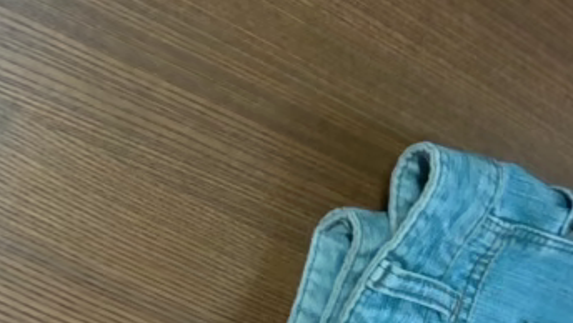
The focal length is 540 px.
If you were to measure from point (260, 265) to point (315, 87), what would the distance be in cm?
8.1

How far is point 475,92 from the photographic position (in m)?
0.278

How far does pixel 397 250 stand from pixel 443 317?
0.146ft

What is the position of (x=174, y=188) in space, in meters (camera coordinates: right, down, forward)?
(-0.046, 0.011, 0.217)

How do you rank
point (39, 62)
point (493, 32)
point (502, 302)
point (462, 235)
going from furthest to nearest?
point (493, 32)
point (502, 302)
point (462, 235)
point (39, 62)

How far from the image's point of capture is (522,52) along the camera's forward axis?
290 millimetres

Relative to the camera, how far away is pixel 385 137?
0.843 ft

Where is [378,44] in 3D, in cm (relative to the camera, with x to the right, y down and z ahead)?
(4.0, -5.2, 25.9)

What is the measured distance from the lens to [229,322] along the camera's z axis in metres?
0.222

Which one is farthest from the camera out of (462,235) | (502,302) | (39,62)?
(502,302)

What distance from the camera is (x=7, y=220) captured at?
7.48 inches

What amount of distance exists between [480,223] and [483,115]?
71 millimetres

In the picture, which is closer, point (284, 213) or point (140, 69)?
point (140, 69)

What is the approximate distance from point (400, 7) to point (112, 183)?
154 mm

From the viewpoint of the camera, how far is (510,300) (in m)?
0.252

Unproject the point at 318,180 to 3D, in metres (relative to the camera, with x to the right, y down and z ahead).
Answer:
(0.013, 0.009, 0.242)

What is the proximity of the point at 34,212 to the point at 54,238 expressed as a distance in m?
0.013

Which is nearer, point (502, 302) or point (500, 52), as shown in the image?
point (502, 302)

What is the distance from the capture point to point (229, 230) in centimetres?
22.5

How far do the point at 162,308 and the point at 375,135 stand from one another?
0.122 metres

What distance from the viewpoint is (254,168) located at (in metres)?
0.231

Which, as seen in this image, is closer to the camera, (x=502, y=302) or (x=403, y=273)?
(x=403, y=273)

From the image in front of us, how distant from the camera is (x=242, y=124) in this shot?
0.230 metres
